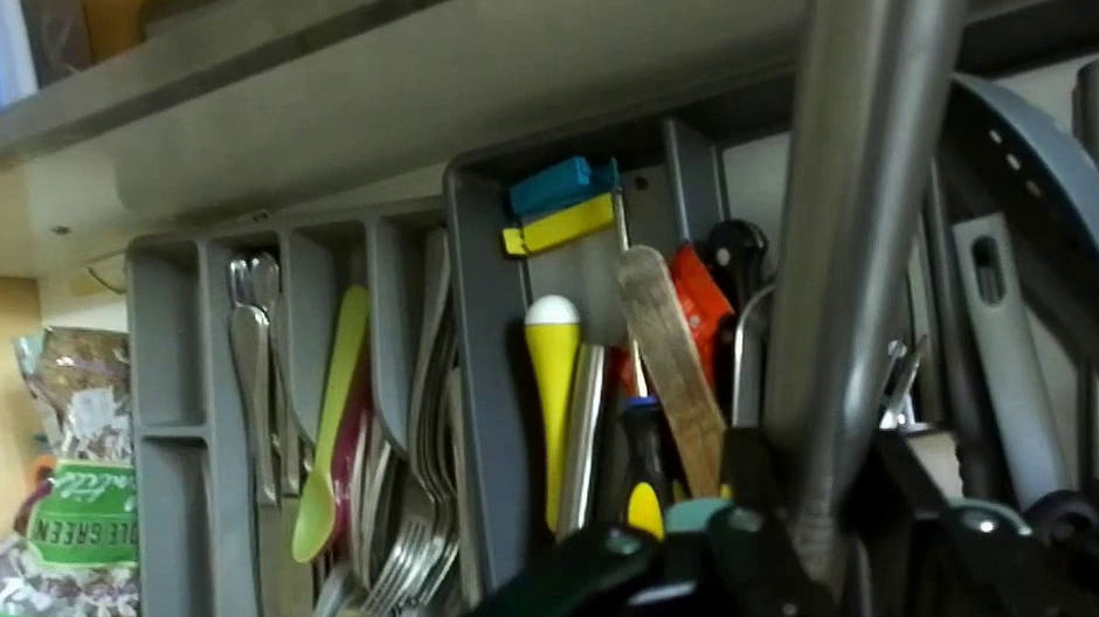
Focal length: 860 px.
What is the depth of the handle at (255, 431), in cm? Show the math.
Real size ≈ 12.0 cm
Endpoints: (248, 305), (259, 503)
Size in the image = √((259 - 248)² + (503 - 305)²) = 198 px
Depth = focal length × real size / size in the image = 860 × 12.0 / 198 = 52.1 cm
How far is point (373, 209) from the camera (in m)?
0.452
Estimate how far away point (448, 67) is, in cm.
34.3
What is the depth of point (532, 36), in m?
0.325
